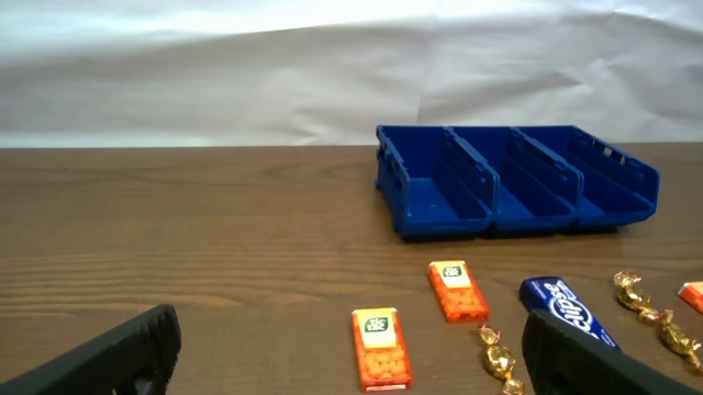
What is the depth value of the orange box located at (x=382, y=348), in inches? No need to be exact. Spell it out. Answer: eleven inches
What is the depth value of the spot at pixel (x=173, y=182), in inches? No need to be exact. Spell it out. Answer: twenty inches
What is the depth value of the spot at pixel (x=111, y=102), in inches? No need to be exact. Spell it out. Answer: twenty-one inches
